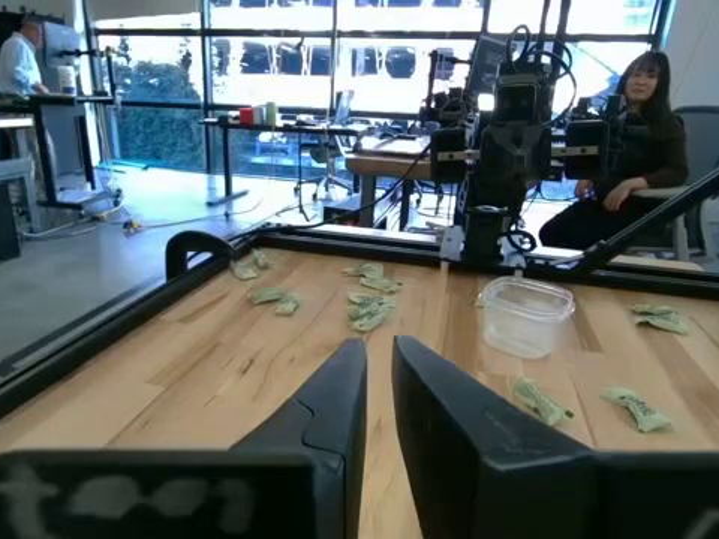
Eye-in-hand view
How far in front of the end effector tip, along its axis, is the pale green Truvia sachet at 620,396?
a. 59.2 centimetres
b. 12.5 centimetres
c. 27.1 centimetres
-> c
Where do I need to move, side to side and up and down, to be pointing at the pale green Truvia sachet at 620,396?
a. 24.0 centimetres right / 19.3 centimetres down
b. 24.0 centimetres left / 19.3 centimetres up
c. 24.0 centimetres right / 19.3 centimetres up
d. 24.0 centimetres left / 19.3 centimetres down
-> a
